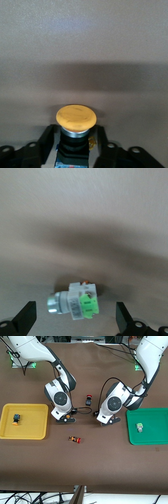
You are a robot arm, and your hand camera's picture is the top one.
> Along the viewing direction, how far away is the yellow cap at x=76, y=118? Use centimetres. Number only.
12
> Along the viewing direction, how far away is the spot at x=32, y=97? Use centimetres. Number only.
14
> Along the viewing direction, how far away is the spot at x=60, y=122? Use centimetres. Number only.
12
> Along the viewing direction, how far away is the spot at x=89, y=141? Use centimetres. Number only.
15
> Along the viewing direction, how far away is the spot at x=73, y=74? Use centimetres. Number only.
14
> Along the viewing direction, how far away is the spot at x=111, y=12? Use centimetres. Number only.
12
